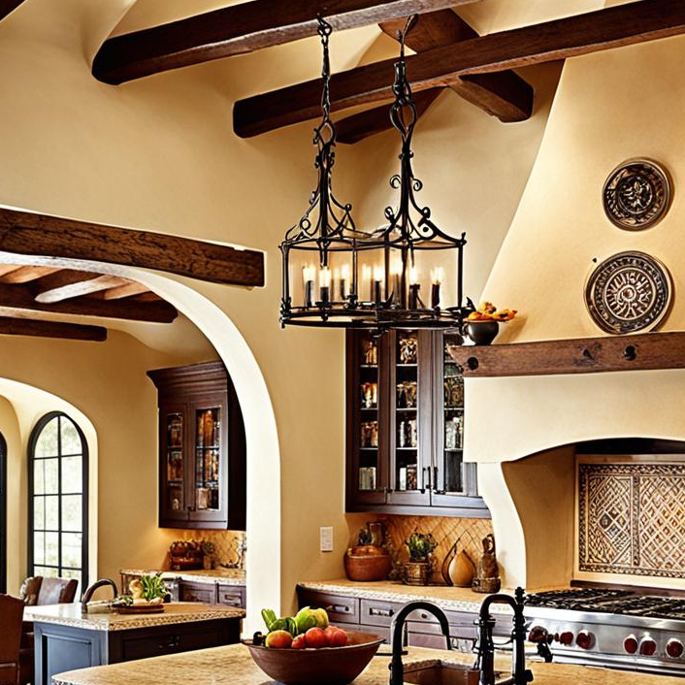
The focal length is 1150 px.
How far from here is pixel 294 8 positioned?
18.3ft

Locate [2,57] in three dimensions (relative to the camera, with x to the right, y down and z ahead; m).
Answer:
(-1.79, -1.50, 6.14)

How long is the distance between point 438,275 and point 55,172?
3155mm

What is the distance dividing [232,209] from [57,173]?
137cm

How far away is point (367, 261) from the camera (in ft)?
25.9

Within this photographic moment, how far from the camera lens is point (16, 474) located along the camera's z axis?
12.0 m

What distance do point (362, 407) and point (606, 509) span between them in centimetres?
195

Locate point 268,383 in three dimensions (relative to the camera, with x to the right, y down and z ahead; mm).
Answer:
(-499, 278, 7728)

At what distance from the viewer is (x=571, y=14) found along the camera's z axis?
22.7 feet

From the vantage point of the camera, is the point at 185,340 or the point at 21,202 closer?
the point at 21,202

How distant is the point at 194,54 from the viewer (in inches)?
240

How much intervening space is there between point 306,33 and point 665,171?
2.13 metres

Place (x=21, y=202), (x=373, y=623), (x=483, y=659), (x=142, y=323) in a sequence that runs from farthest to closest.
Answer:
(x=142, y=323) > (x=373, y=623) > (x=21, y=202) > (x=483, y=659)

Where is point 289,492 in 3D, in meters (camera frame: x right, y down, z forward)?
(-0.36, 1.02, 7.80)

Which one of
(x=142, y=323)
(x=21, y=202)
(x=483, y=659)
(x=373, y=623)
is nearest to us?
(x=483, y=659)

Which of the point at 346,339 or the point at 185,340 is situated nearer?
the point at 346,339

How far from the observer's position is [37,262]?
657 centimetres

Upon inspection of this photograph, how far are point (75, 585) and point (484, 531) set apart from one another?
11.2ft

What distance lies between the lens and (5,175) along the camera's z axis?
6130 millimetres

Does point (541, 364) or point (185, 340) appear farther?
point (185, 340)

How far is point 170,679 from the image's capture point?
4.50 metres

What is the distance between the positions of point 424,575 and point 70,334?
14.9 ft

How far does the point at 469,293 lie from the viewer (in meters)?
7.79
